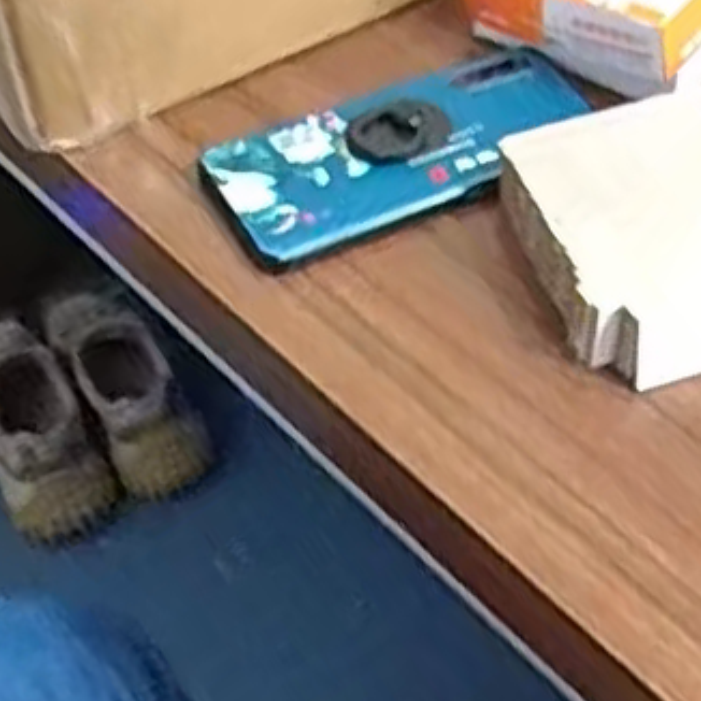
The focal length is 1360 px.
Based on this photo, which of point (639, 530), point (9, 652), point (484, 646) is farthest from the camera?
point (484, 646)

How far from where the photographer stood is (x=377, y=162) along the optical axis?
21.46 inches

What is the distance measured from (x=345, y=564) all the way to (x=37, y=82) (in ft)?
2.73

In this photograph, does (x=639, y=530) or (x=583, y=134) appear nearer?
(x=639, y=530)

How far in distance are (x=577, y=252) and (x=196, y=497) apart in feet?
2.93

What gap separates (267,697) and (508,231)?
86.0 centimetres

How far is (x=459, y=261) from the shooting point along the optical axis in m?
0.53

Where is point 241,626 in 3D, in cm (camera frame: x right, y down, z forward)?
(-10.0, 25.8, 131.7)

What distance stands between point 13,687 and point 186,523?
0.76m

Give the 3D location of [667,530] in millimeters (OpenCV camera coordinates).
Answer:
(103, 58, 438)

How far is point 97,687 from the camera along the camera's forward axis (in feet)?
1.93

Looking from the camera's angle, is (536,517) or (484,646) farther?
(484,646)

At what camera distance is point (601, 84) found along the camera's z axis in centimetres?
58.0

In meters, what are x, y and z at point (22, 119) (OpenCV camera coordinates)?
(-0.128, -0.092, 0.551)

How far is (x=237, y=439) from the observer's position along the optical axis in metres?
1.33

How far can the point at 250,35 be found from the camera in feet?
1.96

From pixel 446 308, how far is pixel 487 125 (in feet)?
0.33

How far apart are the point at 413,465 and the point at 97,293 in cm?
98.2

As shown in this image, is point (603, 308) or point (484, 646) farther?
point (484, 646)

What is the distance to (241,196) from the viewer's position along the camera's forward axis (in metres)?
0.54

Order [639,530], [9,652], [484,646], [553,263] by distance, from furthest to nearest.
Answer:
1. [484,646]
2. [9,652]
3. [553,263]
4. [639,530]

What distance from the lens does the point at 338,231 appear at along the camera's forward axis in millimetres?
529

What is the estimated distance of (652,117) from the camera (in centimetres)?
51.8
